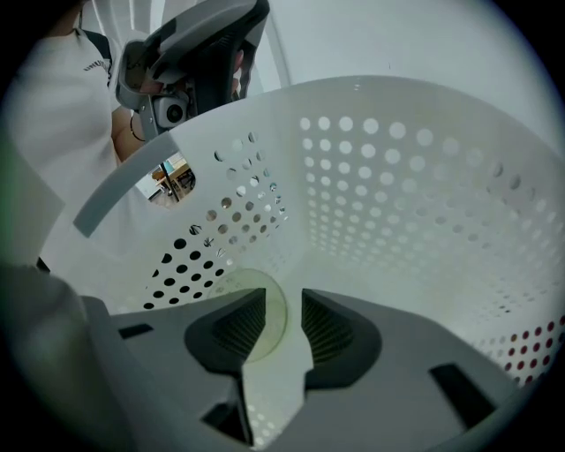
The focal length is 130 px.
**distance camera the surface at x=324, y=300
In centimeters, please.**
8.2

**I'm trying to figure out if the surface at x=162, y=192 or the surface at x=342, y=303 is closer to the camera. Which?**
surface at x=342, y=303

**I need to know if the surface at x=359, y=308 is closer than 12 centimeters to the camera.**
yes

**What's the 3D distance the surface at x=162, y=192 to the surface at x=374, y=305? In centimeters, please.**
240.5

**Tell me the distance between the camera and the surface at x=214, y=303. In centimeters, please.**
7.4

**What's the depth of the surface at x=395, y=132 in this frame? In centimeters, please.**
7.4

